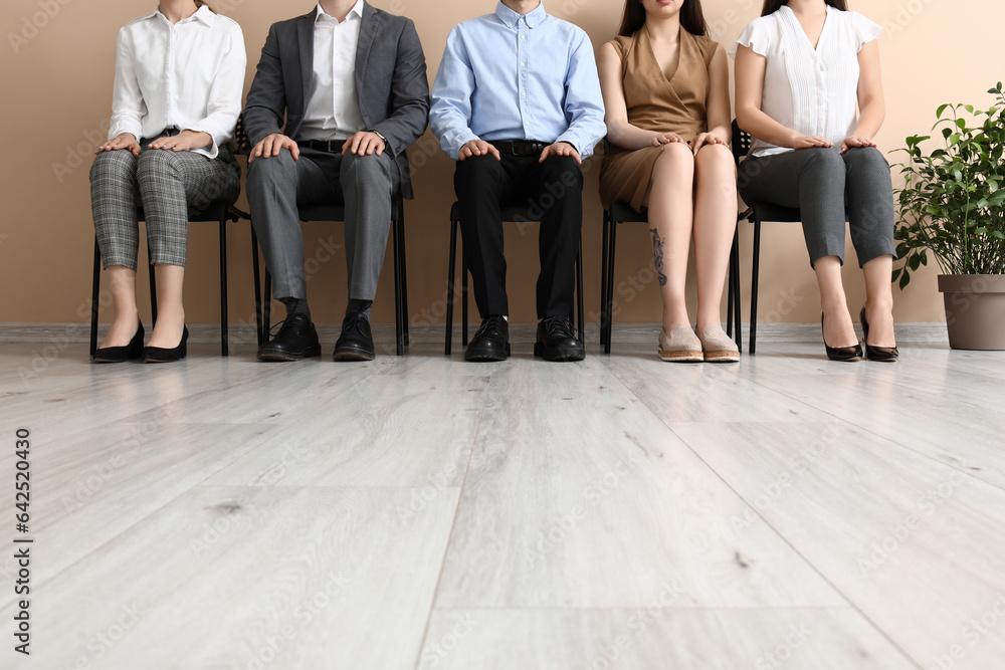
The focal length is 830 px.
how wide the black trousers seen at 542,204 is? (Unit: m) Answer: 0.46 m, roughly.
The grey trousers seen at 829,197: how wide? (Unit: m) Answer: Somewhere near 0.33 m.
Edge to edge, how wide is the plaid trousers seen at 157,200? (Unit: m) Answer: About 0.36 m across.
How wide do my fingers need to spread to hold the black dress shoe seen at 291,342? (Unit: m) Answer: The black dress shoe seen at 291,342: about 0.12 m.
